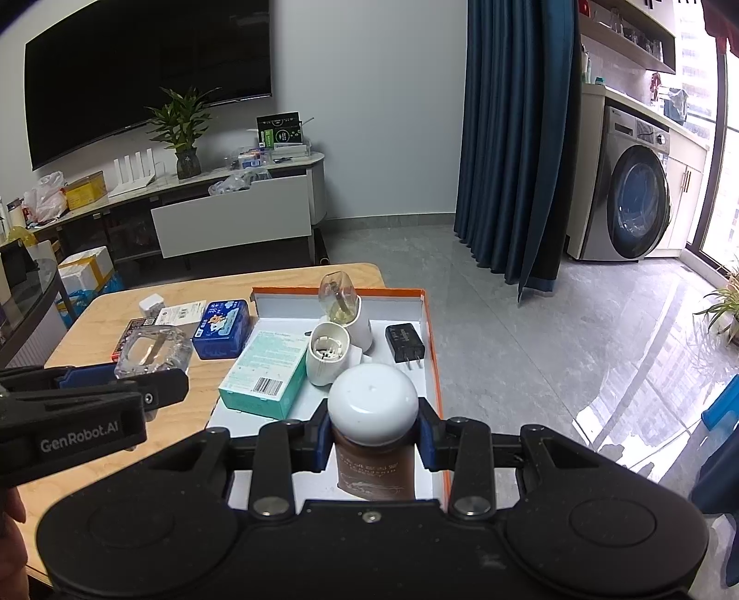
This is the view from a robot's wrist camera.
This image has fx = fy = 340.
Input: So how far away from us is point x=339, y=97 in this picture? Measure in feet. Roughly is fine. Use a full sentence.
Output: Point x=339, y=97 lies at roughly 4 feet from the camera.
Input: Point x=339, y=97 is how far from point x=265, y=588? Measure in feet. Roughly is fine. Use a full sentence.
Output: Going straight from point x=265, y=588 to point x=339, y=97 covers 6 feet.
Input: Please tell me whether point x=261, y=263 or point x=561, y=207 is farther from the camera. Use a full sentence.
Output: Of point x=261, y=263 and point x=561, y=207, the one sitting further away is point x=261, y=263.
